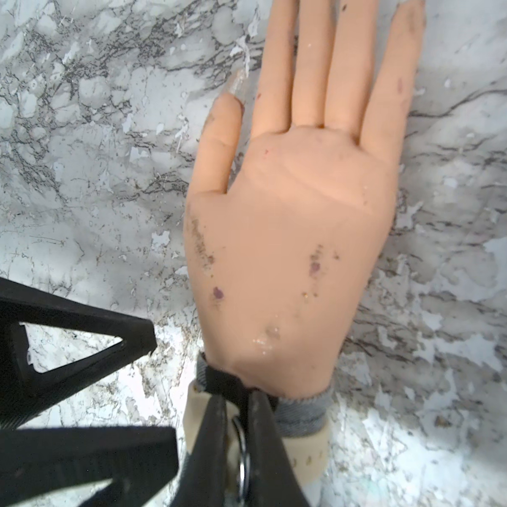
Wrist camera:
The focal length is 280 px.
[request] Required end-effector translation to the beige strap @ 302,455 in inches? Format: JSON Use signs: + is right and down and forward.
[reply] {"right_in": 0.9, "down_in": 0.4, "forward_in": -0.3}
